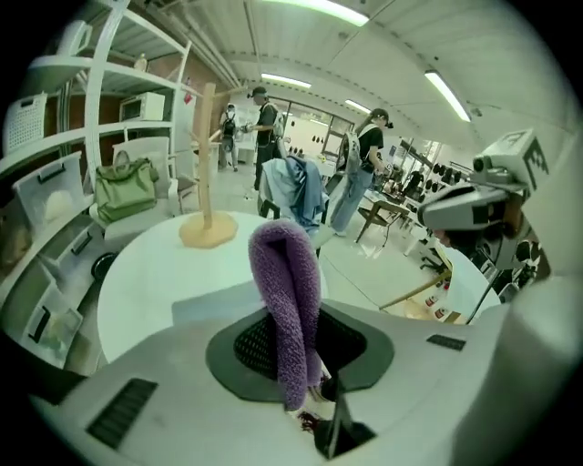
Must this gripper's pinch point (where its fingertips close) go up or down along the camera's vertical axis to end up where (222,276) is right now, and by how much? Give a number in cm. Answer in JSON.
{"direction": "down", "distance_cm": 3.3}

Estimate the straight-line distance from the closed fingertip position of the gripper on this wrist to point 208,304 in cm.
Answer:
17.2

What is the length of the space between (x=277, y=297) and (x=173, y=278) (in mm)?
269

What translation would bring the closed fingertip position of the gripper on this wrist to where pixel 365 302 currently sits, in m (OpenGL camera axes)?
(0.593, -0.539, -0.910)

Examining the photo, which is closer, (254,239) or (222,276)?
(254,239)

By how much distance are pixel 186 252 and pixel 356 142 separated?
1.569 m

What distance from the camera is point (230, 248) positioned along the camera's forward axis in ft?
1.031

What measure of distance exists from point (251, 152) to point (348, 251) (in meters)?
4.460

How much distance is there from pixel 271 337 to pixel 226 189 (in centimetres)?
265.6

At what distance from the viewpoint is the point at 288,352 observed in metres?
0.066

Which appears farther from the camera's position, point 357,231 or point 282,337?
point 357,231

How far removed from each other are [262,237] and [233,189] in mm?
2642

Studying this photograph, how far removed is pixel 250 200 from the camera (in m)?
2.133

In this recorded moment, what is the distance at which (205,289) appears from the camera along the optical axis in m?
0.216

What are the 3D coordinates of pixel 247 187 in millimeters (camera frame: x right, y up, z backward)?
(-953, 926, -2616)

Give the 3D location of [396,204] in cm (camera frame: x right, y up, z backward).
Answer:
(134.5, 37.8, -155.9)

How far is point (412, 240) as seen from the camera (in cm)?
245.7

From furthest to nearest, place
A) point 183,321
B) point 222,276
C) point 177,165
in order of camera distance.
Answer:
point 177,165 > point 222,276 > point 183,321

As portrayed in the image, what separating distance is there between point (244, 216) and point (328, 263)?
109.6cm

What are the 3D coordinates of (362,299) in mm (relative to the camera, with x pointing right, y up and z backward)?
(573, -572, -1039)

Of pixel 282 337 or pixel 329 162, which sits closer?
pixel 282 337

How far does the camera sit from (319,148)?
15.391ft

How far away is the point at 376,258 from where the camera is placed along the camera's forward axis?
5.276 feet

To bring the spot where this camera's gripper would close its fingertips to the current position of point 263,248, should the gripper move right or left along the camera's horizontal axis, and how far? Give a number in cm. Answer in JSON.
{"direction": "left", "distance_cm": 2.6}

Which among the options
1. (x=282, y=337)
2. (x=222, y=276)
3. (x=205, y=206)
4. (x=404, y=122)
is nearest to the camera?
(x=282, y=337)

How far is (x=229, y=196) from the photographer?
2085 mm

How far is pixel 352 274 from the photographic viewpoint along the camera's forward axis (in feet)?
4.190
